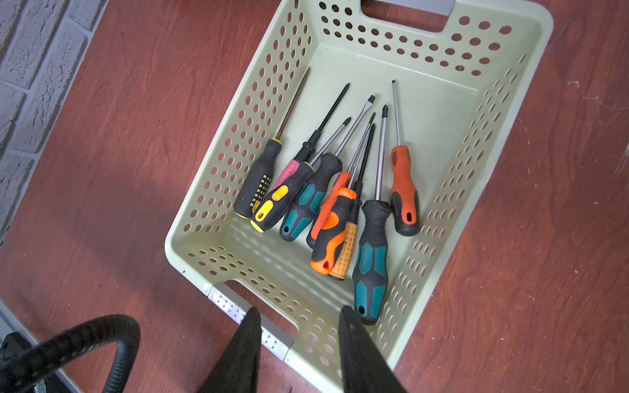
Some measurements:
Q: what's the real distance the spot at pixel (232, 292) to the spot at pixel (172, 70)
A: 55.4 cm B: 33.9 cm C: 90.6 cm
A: B
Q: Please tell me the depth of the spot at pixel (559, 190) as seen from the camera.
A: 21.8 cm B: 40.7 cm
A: A
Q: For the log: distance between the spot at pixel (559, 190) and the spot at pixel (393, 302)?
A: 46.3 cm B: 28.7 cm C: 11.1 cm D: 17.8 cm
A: D
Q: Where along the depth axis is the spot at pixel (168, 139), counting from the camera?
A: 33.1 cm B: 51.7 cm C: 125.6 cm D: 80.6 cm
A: A
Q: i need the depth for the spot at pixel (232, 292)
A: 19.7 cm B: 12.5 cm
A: A
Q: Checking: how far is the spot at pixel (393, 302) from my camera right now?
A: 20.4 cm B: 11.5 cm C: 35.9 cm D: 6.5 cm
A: A
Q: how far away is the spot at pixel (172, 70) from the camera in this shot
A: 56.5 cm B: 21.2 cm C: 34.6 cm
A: C
